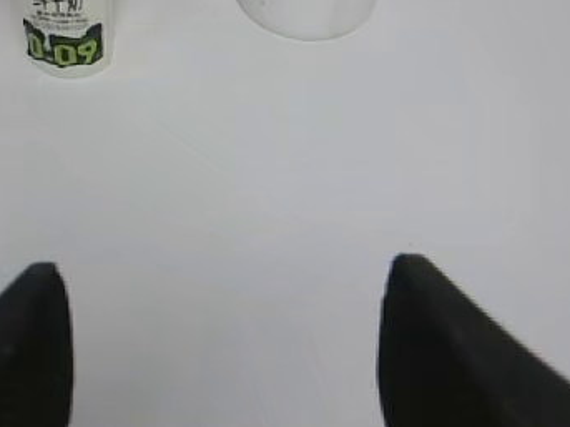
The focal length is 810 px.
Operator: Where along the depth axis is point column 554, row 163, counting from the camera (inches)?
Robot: about 17.8 in
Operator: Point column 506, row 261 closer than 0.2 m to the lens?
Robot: no
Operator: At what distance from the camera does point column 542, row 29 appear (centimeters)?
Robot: about 50.9 cm
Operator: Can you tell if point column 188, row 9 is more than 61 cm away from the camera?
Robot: no
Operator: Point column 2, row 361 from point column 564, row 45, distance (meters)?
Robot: about 0.472 m
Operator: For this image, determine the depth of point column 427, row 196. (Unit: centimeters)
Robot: about 42.9 cm
